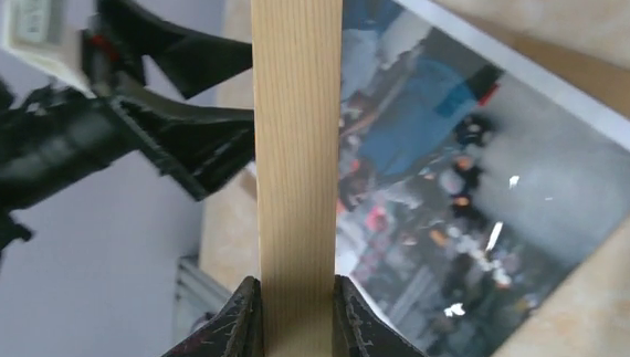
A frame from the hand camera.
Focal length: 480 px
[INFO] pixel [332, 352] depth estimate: 3.3 inches
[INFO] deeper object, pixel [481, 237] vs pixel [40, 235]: pixel [40, 235]
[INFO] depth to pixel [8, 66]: 23.5 inches
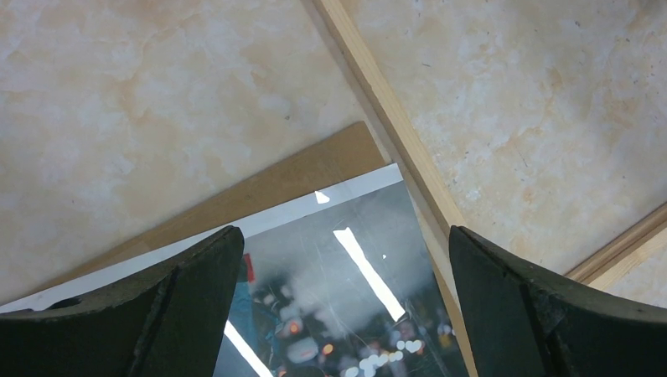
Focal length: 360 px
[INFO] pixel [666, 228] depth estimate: 13.5 inches
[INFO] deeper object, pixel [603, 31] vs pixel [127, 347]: pixel [603, 31]
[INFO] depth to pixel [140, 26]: 11.1 inches
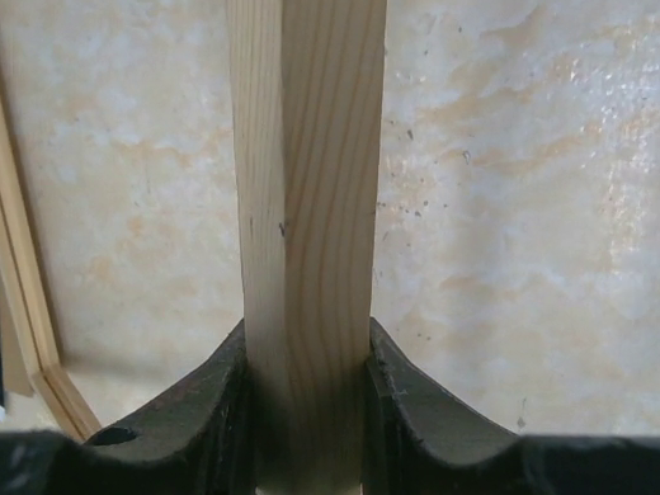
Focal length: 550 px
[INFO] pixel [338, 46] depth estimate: 3.6 inches
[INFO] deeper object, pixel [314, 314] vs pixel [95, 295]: pixel [95, 295]
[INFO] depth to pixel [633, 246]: 10.5 inches
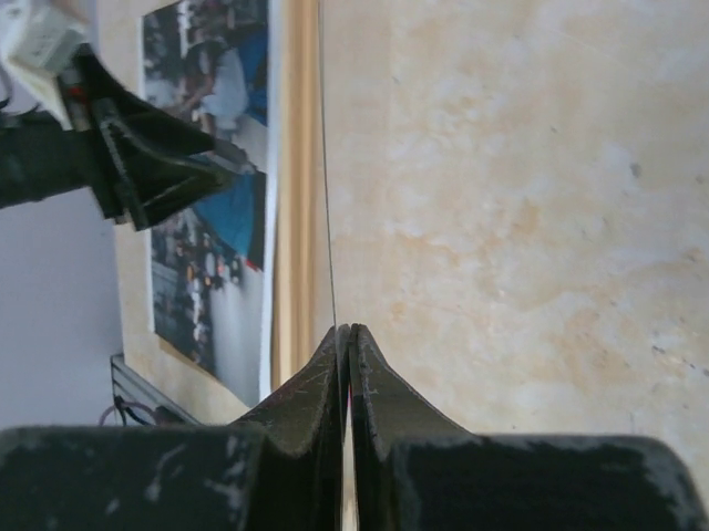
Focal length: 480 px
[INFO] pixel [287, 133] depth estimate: 15.1 inches
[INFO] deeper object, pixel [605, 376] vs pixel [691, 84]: pixel [605, 376]
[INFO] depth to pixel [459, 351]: 11.6 inches
